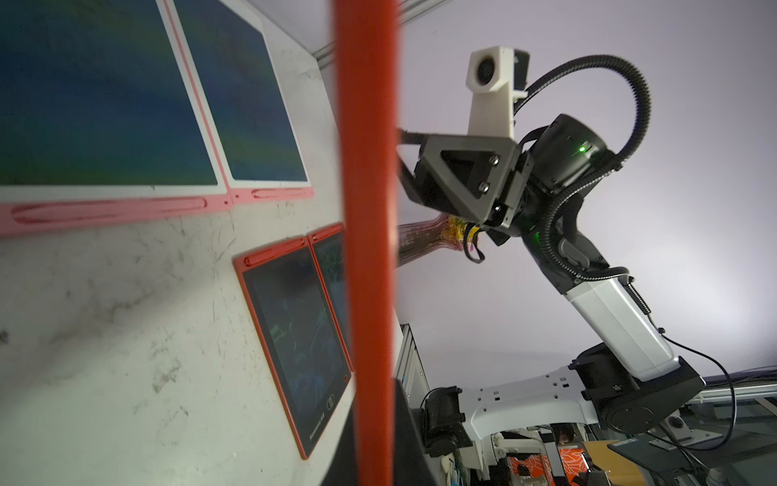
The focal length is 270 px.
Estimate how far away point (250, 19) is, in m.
0.424
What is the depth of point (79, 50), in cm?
19.7
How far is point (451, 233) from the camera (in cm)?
56.2
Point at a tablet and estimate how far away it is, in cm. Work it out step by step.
Location: (287, 301)
Edge pixels: (269, 247), (328, 420)
Size in pixels = sqrt((328 - 269)^2 + (420 - 247)^2) = 183 px
Actual size ≈ 22.5 cm
Distance from the camera = focal length * actual size / size in pixels = 270 * 22.5 / 183 = 33.2 cm
